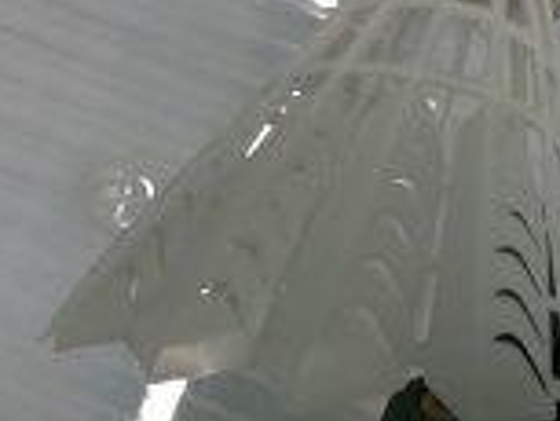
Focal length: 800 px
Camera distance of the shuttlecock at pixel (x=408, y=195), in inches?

Its depth is about 3.3 in.

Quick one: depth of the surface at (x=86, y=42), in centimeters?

20.5 cm, roughly.

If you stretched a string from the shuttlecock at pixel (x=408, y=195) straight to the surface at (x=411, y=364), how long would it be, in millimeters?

18 mm

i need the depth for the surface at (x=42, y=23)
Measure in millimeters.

I'd say 208 mm.

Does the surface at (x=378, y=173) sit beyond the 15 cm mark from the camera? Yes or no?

No.

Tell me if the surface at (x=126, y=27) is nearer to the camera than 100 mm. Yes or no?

No.

